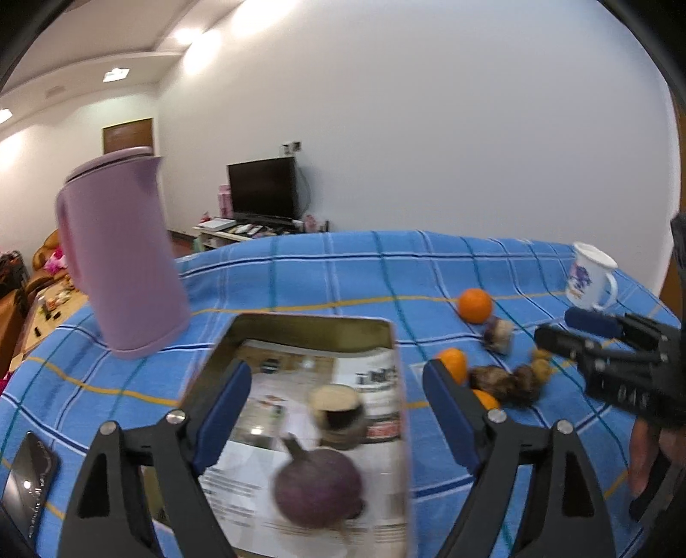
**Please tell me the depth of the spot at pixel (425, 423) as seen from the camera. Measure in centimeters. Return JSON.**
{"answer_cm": 17.9}

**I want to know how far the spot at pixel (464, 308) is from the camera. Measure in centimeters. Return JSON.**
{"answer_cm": 29.3}

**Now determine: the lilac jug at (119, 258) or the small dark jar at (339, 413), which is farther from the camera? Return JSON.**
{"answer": "lilac jug"}

